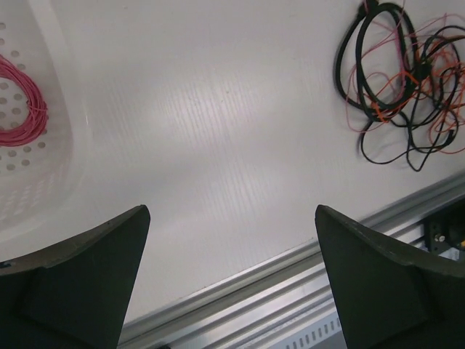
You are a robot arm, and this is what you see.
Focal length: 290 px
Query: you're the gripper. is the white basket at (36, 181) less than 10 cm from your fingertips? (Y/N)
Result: N.
